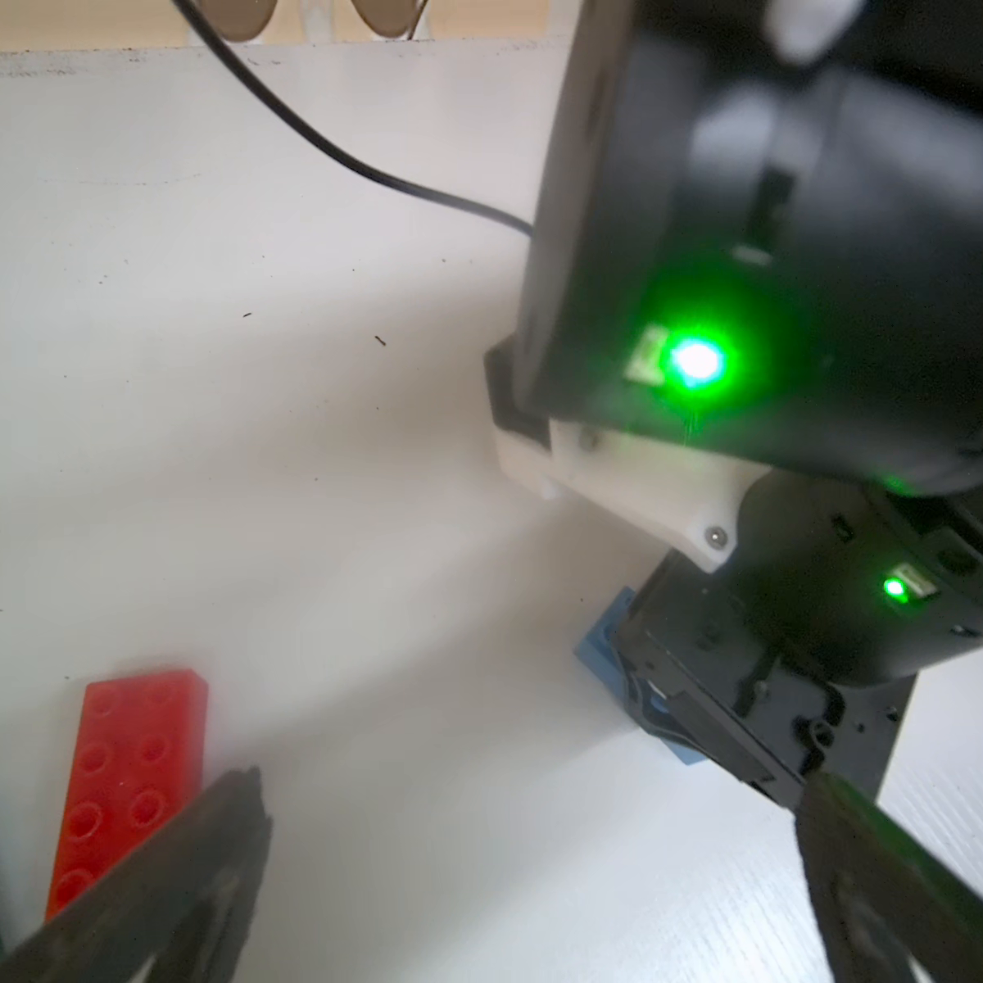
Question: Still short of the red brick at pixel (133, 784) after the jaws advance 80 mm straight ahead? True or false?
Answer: false

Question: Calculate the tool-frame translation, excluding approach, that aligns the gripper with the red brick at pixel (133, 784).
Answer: 124 mm left and 65 mm down

